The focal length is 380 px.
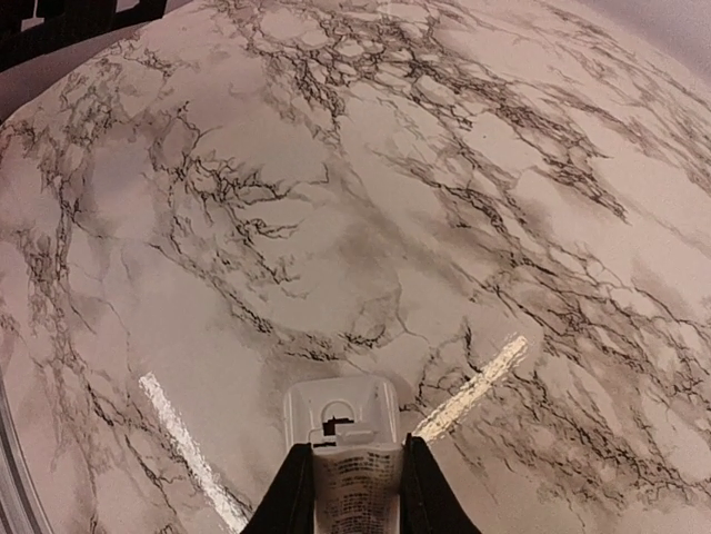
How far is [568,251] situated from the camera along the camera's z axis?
7.54 inches

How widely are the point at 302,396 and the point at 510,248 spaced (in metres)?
0.13

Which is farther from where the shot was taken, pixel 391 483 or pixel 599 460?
pixel 599 460

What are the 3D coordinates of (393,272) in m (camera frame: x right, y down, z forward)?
(0.024, 0.004, 0.194)

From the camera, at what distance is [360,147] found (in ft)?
0.78

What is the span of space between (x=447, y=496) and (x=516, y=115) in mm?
258

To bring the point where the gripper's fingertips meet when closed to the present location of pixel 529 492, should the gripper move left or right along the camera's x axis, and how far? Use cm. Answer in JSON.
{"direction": "right", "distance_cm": 7.9}

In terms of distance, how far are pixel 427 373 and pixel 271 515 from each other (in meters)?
0.12

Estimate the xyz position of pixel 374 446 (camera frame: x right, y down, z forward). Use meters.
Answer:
(0.007, 0.045, 0.087)

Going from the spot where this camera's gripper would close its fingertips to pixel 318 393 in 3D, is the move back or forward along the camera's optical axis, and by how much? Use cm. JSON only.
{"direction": "forward", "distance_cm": 5.6}

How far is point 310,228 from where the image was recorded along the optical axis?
0.690ft

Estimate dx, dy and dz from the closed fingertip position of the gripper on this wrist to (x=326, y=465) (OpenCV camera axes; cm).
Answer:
(-0.7, -0.1, -0.7)

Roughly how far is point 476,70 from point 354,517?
311 millimetres

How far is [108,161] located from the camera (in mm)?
258

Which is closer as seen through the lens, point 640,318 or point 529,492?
point 529,492

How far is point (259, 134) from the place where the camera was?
0.827 feet

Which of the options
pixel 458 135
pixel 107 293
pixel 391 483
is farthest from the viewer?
pixel 458 135

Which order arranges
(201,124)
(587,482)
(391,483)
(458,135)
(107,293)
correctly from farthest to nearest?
(201,124)
(458,135)
(107,293)
(587,482)
(391,483)

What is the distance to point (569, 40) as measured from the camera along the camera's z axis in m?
0.30

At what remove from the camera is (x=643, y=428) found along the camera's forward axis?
0.14 metres

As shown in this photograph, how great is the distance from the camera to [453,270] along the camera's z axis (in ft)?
0.63

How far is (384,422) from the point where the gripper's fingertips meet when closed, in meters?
0.05

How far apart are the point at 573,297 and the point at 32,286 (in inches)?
13.56

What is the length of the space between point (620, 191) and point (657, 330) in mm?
97

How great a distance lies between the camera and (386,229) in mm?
207

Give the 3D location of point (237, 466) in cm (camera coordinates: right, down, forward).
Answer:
(-5.0, 9.2, 15.3)
